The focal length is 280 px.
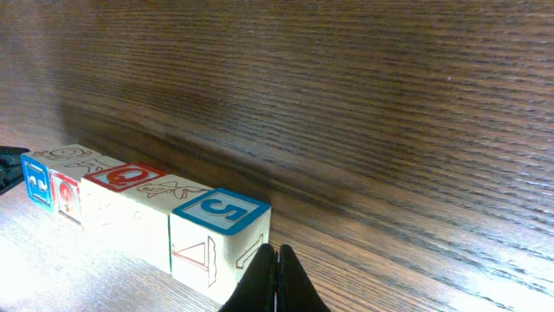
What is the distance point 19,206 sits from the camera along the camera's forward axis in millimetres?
267

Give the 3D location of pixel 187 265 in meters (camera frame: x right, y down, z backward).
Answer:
(-0.034, 0.043, -0.109)

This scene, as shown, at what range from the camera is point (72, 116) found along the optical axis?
0.614 ft

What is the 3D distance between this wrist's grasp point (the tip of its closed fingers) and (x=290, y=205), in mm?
28

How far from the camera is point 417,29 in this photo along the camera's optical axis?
83mm

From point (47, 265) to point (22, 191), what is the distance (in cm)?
7.5

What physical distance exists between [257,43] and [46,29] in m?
0.16

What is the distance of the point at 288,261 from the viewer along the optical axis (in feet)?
0.26

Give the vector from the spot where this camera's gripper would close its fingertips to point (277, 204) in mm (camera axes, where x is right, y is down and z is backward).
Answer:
(1, -13, -27)

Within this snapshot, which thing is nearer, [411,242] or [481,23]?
[481,23]

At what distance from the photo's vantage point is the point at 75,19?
6.37 inches

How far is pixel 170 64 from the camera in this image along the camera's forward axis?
134mm

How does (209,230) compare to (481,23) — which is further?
(209,230)

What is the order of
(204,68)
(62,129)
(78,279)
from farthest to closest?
(78,279) > (62,129) > (204,68)

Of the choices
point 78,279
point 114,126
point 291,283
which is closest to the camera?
point 291,283

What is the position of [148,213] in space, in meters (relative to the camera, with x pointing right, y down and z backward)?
(-0.051, 0.024, -0.113)

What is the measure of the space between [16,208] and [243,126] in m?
0.29

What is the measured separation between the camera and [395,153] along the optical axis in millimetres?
94

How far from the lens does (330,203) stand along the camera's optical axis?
0.11 metres

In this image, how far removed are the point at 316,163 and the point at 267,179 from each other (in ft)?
0.08

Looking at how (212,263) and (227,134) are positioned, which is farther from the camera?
(227,134)

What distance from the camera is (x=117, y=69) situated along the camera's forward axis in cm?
15.4

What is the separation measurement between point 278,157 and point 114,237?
0.283ft

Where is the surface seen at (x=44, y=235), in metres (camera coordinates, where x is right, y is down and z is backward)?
(-0.210, 0.073, -0.254)

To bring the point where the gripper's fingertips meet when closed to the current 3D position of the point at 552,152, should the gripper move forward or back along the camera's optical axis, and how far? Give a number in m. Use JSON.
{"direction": "back", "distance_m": 0.020}

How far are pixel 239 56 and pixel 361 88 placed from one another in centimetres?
5.1

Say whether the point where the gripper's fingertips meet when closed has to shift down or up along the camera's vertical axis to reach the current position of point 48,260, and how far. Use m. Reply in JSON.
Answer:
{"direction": "down", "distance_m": 0.064}
